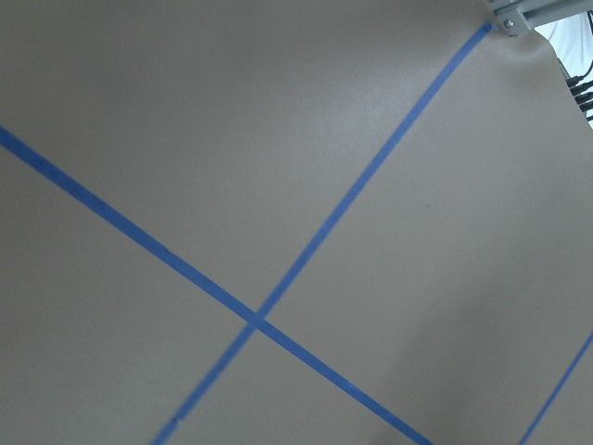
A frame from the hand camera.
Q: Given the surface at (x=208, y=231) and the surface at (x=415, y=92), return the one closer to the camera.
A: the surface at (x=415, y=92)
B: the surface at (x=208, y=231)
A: B
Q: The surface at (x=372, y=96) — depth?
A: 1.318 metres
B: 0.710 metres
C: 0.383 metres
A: C
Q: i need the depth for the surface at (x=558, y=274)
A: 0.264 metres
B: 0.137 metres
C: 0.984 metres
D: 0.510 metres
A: D
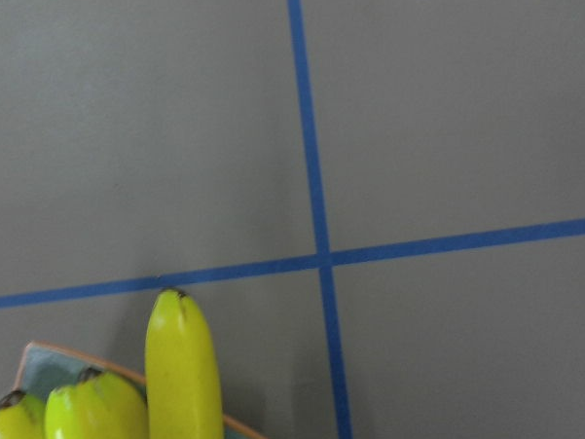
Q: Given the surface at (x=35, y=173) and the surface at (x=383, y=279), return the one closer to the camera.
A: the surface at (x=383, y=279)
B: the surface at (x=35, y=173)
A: A
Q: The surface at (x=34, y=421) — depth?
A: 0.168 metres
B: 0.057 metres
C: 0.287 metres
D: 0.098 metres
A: C
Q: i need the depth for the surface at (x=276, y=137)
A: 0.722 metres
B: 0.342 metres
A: B
